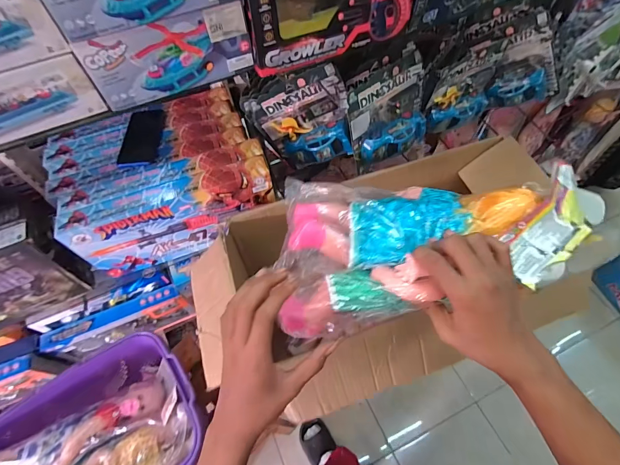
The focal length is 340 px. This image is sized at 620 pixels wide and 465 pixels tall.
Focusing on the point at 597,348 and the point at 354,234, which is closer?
the point at 354,234

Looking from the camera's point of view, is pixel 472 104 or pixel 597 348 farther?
pixel 597 348

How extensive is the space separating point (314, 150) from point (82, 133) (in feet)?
1.64

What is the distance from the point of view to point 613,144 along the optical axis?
1430mm

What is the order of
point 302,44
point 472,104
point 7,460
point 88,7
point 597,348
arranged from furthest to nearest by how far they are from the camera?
1. point 597,348
2. point 472,104
3. point 7,460
4. point 302,44
5. point 88,7

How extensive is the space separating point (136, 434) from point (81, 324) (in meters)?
0.38

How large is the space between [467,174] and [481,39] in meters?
0.34

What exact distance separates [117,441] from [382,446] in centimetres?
107.5

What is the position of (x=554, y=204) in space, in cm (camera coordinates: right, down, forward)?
(28.3, -3.3, 39.3)

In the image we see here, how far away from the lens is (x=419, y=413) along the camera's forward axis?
4.545 ft

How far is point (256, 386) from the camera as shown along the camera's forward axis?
0.34 m

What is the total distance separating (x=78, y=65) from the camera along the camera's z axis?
1.362ft

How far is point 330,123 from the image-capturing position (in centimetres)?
72.6

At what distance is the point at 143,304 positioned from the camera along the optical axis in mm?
885

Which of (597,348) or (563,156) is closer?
(563,156)

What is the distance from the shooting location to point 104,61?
0.41 metres

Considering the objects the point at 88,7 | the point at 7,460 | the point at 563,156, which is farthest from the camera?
the point at 563,156

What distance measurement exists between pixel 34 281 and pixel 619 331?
206.9 centimetres

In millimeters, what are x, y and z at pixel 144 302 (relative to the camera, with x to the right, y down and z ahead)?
(-431, 183, 887)

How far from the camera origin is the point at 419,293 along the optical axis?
0.38 m

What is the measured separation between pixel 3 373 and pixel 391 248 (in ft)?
3.27

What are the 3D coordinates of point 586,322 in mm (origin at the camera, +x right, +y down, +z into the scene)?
(1279, 415, 1574)

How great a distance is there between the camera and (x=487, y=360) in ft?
1.16
